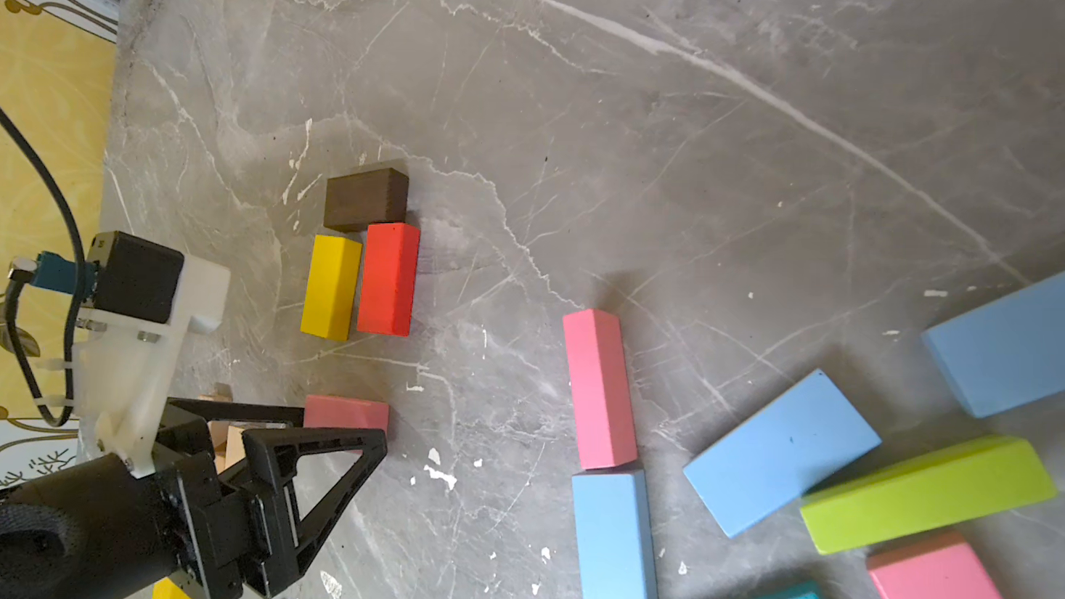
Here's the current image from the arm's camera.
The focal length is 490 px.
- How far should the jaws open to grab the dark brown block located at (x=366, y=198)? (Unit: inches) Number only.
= 1.3
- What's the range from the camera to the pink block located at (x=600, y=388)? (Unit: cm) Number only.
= 19.7
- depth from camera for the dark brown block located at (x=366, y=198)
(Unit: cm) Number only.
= 29.7
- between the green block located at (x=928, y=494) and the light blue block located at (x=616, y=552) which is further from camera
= light blue block
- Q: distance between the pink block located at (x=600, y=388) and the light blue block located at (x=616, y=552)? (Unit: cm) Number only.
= 6.4
